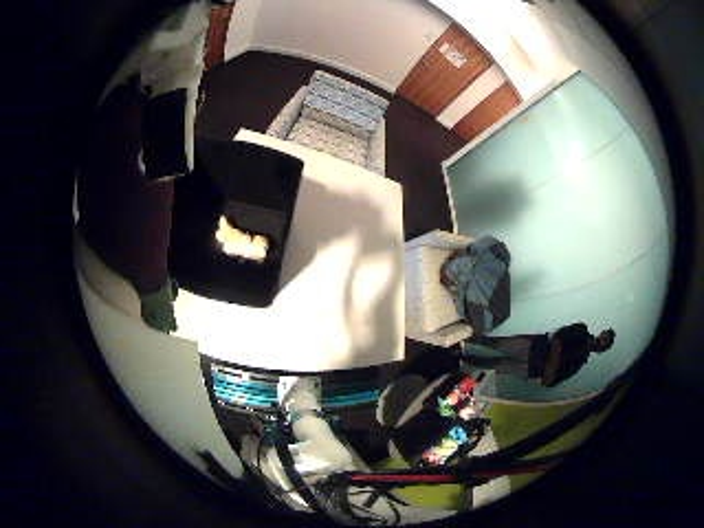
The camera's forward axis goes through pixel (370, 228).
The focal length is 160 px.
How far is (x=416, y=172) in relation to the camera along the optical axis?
2.325 m

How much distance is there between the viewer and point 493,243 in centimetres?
122.6

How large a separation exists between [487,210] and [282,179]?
2.300m

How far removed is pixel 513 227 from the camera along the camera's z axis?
1.547 m

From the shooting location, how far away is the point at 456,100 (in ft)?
9.941

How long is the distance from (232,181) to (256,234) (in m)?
0.174

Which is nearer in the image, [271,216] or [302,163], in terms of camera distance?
[302,163]

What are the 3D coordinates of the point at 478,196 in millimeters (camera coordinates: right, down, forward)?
(1438, -393, 2045)

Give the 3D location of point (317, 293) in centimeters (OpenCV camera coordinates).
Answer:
(-17.8, 21.4, 47.8)

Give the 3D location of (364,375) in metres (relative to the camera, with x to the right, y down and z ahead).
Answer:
(-0.040, 0.554, 0.473)

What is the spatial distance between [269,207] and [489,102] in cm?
487.0

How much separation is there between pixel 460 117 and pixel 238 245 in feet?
16.079

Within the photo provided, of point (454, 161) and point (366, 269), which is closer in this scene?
point (366, 269)

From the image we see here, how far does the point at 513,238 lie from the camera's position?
5.019ft

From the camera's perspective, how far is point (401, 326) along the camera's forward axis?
571 millimetres

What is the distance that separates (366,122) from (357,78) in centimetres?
265.9

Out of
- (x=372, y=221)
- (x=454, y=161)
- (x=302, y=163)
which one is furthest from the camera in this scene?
(x=454, y=161)

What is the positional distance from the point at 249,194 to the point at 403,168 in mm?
2087

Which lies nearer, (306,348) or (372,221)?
(306,348)

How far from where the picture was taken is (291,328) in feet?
1.311

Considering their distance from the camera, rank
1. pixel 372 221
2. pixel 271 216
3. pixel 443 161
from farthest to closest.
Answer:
pixel 443 161, pixel 372 221, pixel 271 216

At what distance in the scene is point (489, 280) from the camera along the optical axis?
1.140m

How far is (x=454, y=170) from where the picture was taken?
2.506 metres
